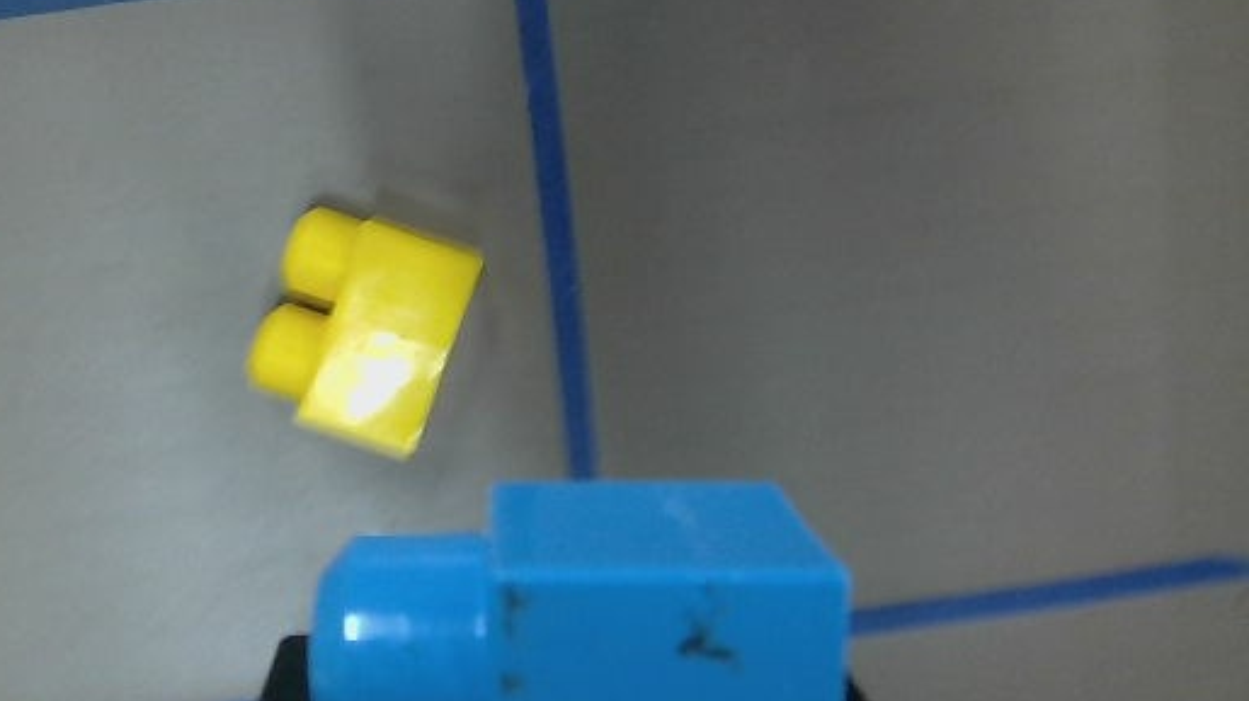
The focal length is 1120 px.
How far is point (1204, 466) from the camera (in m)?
0.382
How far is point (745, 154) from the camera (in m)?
0.362
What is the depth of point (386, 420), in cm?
33.7
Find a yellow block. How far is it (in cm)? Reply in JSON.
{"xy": [362, 360], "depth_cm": 33.4}
